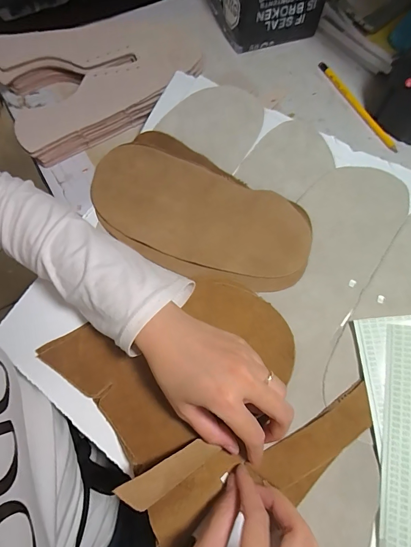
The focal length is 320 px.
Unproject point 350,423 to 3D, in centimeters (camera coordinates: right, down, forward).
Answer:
(12.5, 13.0, 27.9)

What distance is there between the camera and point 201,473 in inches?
10.36

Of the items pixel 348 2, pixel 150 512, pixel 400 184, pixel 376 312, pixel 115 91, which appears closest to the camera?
pixel 150 512

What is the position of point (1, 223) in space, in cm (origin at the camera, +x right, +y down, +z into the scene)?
(-18.4, -4.5, 29.3)

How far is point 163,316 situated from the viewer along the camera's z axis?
10.17 inches

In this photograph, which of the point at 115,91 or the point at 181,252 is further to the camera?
the point at 115,91

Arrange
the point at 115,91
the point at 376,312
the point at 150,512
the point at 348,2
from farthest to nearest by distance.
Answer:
the point at 348,2 → the point at 115,91 → the point at 376,312 → the point at 150,512

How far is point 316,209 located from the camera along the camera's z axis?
35.6cm

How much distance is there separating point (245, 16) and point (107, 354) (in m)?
0.468

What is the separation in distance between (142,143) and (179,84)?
0.090 metres

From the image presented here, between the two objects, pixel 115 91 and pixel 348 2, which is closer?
pixel 115 91

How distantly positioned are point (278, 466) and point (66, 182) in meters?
0.369

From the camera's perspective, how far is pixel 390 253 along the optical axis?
333 millimetres

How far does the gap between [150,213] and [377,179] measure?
0.834 ft

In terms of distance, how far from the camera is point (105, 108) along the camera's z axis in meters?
0.386

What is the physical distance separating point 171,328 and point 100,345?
0.094m

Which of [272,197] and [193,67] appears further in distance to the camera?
[193,67]

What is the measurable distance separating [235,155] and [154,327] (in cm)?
22.6

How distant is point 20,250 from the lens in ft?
0.964

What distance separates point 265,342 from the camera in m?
0.302

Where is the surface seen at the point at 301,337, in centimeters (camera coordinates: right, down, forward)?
(9.3, 6.2, 31.2)

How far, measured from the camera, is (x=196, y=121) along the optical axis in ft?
1.239

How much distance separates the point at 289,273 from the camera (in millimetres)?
333
